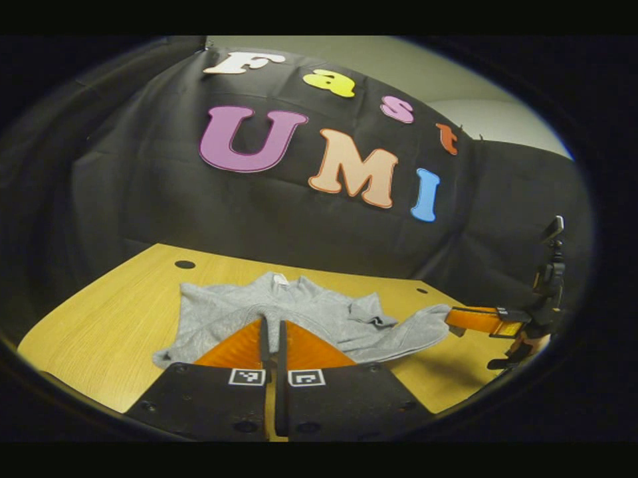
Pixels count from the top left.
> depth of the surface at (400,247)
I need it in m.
0.843 metres
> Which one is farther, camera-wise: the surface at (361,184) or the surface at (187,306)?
the surface at (361,184)
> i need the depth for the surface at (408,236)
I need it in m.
0.844 metres
